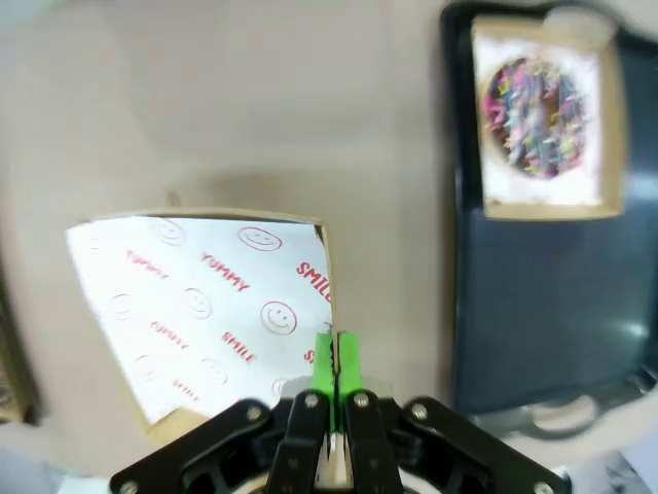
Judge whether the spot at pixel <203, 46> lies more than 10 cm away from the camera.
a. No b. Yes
b

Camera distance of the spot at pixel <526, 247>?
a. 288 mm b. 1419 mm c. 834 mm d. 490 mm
a

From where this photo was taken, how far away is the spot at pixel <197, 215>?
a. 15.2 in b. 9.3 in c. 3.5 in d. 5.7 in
d

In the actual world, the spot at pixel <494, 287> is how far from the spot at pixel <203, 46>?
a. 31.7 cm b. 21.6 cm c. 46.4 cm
a

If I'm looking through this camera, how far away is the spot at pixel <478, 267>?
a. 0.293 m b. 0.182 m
a

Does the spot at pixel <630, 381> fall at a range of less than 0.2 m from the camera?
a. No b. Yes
a

